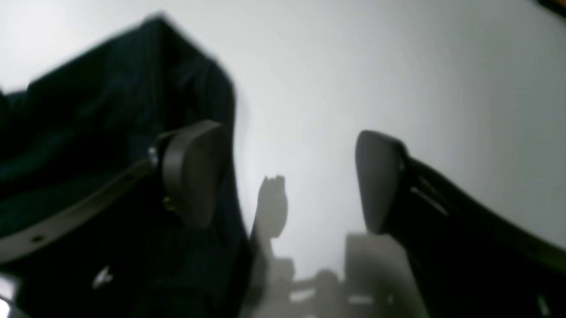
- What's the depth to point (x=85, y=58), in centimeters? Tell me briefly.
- The distance from the camera to point (x=85, y=58) is 20.2cm.
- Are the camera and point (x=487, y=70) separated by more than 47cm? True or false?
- false
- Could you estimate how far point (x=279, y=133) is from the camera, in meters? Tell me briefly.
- Looking through the camera, point (x=279, y=133) is about 0.204m away.
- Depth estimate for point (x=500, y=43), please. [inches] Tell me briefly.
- The camera sees point (x=500, y=43) at a depth of 8.4in.
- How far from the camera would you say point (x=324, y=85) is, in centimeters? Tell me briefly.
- Point (x=324, y=85) has a depth from the camera of 21.2cm.
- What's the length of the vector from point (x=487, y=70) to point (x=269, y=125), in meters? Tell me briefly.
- The distance of point (x=487, y=70) from point (x=269, y=125) is about 0.196m.
